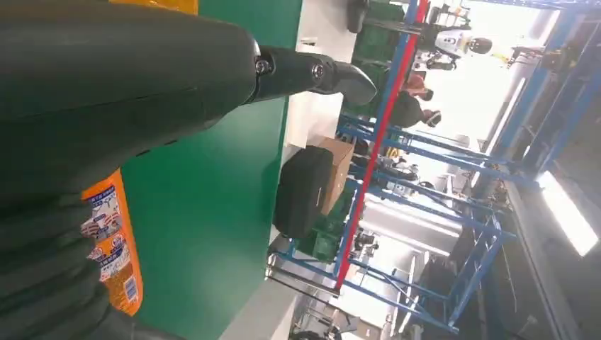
am i right that point [145, 160] is further from camera than point [471, 36]
Return a boolean.
=> False
distance from camera to point [463, 50]? No need to be exact. Spell it out.
=> Three hundred twenty-one centimetres
How far apart, point to point, are point [463, 50] and point [471, 36]? No need to be exact. Spell it out.
=> Sixteen centimetres
